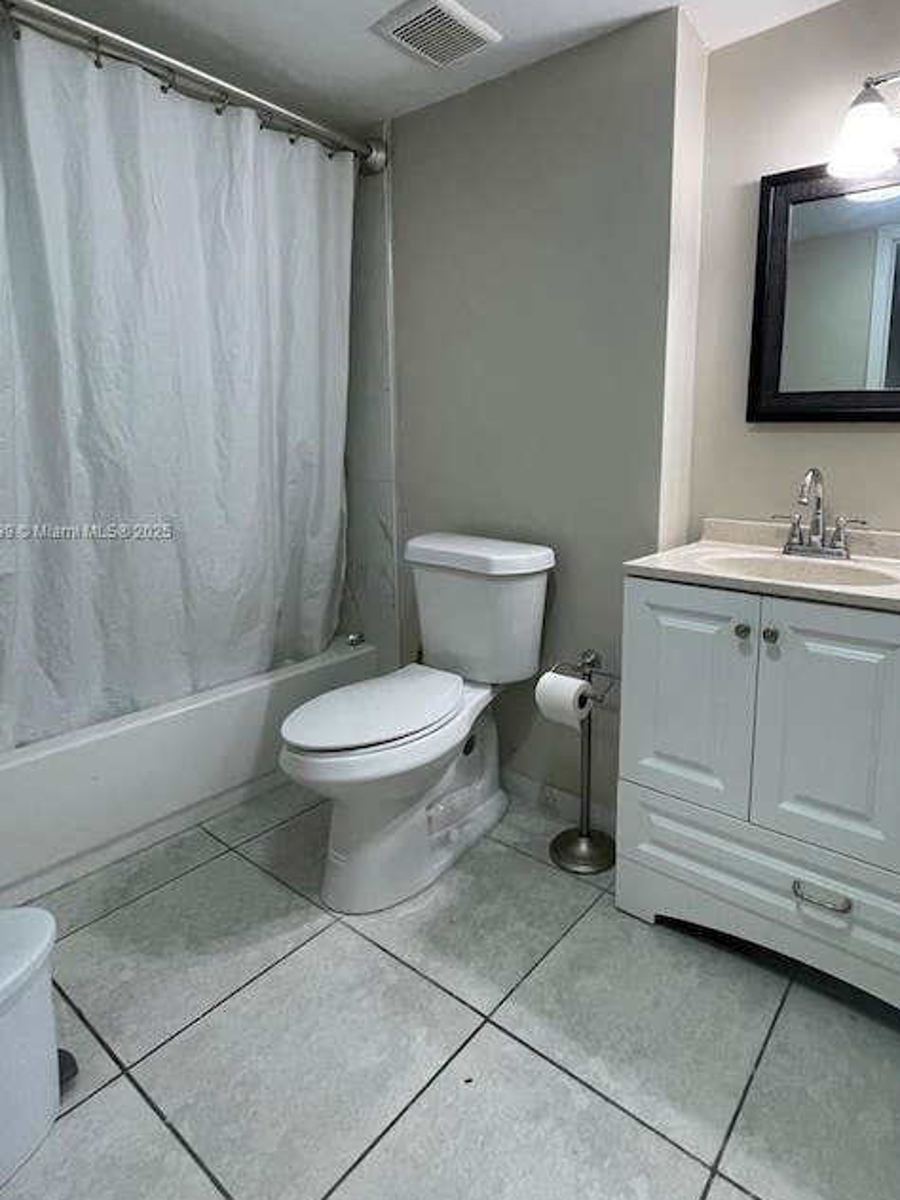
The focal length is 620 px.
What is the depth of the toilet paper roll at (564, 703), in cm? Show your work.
Opposite edges: (534, 691), (592, 706)
Physical size ~ 14.8 cm
Size in the image = sqrt((592 - 534)**2 + (706 - 691)**2) = 60 px
Depth = focal length * physical size / size in the image = 620 * 14.8 / 60 = 152.9 cm
